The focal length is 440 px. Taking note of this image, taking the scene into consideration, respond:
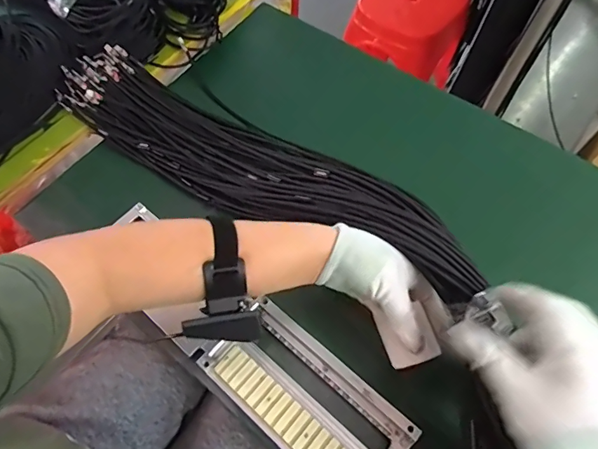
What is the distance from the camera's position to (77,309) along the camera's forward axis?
328mm

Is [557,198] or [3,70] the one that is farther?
[557,198]

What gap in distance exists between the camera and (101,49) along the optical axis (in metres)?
0.587

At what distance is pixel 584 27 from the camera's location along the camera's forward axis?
1940 mm

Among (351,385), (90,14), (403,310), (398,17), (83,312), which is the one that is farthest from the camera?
(398,17)

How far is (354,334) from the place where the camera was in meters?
0.521

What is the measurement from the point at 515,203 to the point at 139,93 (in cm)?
54.9

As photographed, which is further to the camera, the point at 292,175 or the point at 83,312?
the point at 292,175

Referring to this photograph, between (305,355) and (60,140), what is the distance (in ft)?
1.363

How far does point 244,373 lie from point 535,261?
44.4 cm

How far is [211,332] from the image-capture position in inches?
15.23

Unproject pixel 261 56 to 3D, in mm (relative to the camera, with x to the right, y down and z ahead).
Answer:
(-62, -273, 712)

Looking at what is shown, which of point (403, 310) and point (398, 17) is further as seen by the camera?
point (398, 17)

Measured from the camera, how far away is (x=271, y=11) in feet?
2.278

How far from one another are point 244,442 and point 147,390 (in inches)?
4.88

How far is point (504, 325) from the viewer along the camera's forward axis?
15.21 inches

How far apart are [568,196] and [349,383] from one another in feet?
1.348

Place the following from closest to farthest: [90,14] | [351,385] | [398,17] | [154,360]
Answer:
[351,385]
[154,360]
[90,14]
[398,17]

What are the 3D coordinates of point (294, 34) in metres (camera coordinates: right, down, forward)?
(-0.008, -0.303, 0.705)

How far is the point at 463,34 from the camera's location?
1.211 m

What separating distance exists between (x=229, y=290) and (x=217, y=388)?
13.7 centimetres

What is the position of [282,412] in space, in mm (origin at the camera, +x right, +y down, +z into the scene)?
(-17, 184, 429)

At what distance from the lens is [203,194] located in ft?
1.735
